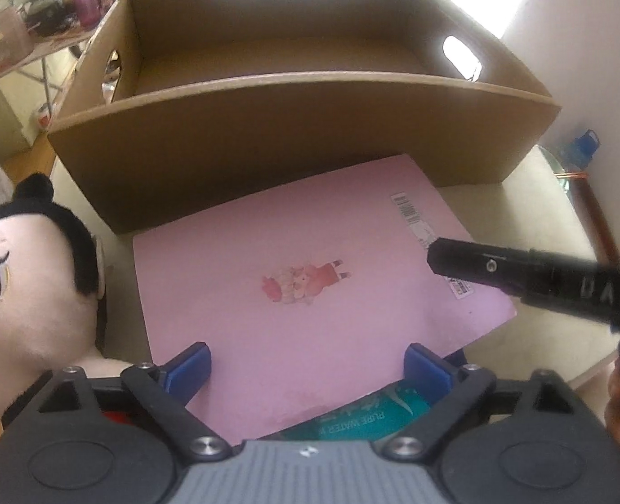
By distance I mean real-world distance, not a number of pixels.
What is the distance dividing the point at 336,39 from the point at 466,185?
0.26 meters

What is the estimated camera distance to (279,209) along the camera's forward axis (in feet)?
0.60

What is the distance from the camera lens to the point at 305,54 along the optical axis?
1.133ft

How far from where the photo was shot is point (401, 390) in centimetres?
14.6

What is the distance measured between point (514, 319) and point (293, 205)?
0.19m

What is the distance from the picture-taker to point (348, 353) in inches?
5.65

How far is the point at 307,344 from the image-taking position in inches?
5.71

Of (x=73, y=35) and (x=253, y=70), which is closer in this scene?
(x=253, y=70)

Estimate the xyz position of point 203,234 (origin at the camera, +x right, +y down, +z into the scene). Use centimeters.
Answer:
(-5.8, -1.0, 17.3)

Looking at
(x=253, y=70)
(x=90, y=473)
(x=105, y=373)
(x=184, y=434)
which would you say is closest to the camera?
(x=90, y=473)

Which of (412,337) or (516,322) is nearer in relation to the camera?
(412,337)

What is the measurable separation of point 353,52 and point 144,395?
0.42 meters

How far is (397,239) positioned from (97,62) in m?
0.27

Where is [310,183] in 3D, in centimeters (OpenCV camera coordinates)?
(0.0, -4.3, 20.1)

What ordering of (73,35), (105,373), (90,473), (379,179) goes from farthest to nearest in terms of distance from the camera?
(73,35) → (379,179) → (105,373) → (90,473)

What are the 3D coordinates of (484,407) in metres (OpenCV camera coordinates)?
(0.050, 0.043, 0.076)

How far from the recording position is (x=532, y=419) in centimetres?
5.7

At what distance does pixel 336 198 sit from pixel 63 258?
0.518 feet

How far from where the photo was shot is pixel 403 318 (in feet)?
0.50

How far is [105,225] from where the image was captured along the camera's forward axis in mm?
226

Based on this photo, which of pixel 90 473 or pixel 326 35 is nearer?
pixel 90 473

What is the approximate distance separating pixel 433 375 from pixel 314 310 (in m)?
0.06

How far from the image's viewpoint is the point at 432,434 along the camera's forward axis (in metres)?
0.06
